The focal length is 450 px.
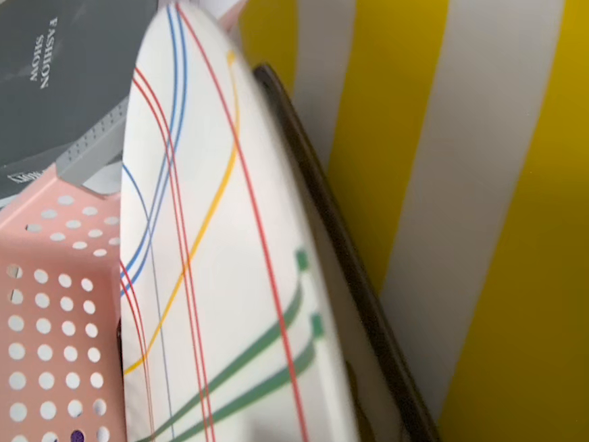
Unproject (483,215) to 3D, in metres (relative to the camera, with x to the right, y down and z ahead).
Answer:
(0.042, -0.001, 0.106)

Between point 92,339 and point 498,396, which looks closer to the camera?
point 498,396

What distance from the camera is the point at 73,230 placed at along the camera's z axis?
270 millimetres

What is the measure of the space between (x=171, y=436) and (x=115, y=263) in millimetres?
167

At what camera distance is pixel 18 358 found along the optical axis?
0.772 ft

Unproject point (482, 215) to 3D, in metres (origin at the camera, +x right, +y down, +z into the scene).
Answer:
(0.042, -0.001, 0.106)

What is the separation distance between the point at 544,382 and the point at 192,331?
9.3cm

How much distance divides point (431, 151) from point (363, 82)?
32 millimetres

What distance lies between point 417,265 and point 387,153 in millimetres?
31

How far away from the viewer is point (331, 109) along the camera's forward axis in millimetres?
147

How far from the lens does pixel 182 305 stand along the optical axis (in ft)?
0.48

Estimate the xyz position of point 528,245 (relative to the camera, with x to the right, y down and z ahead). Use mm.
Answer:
(48, 5, 98)

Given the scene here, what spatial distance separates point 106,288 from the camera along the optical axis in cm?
29.7

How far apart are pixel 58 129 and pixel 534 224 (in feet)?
1.07

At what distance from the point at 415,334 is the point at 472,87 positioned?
0.06 metres

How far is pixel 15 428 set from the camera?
0.716 ft

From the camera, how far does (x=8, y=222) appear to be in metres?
0.25

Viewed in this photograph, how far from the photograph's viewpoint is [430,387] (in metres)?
0.12

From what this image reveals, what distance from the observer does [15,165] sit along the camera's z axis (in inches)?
13.78
